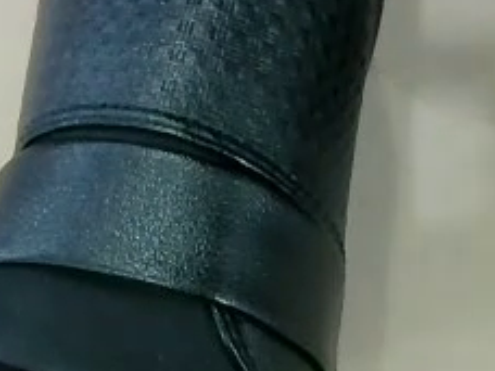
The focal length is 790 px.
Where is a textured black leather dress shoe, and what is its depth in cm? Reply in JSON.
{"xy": [146, 315], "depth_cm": 11.2}
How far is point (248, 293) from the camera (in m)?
0.117
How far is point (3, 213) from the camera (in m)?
0.121
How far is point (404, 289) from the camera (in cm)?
26.6
